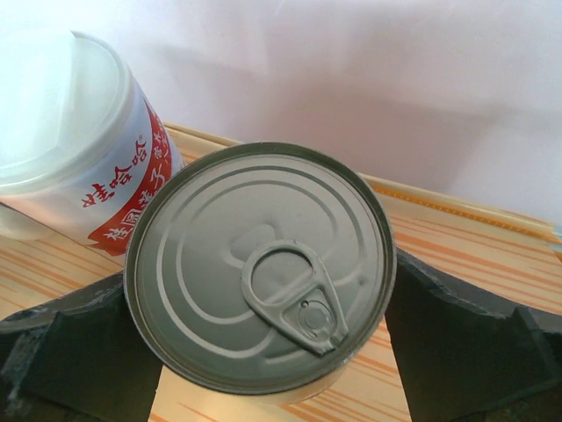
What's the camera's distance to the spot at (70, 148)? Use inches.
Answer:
4.1
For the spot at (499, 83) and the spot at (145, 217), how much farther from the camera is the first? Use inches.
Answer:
8.0
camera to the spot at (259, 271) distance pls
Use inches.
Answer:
3.7
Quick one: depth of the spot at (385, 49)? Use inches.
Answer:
12.4
